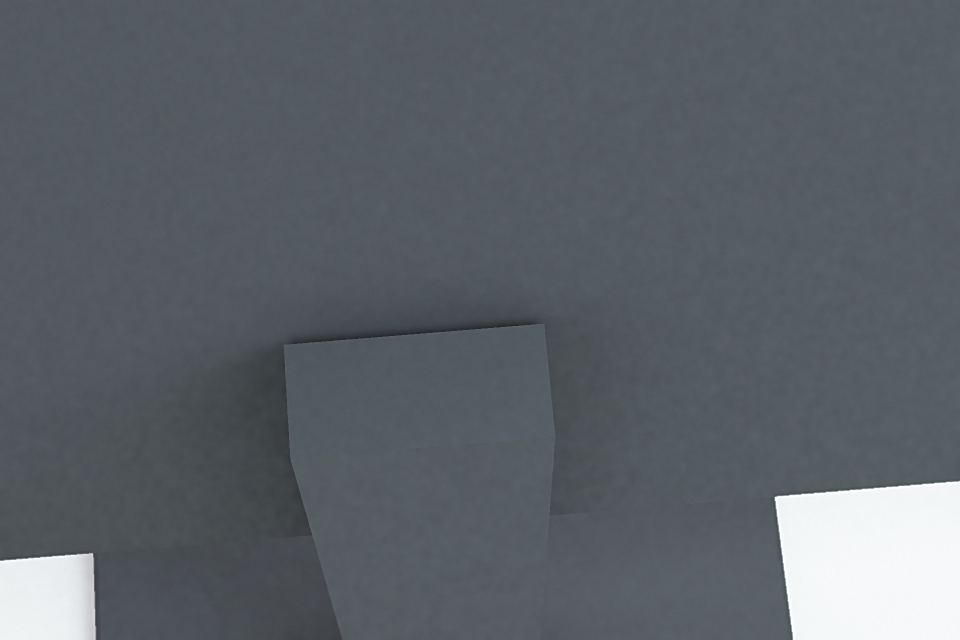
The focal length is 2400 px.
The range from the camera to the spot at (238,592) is 0.762 m.
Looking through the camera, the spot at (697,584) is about 0.762 m away.
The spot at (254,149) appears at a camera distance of 0.413 m.
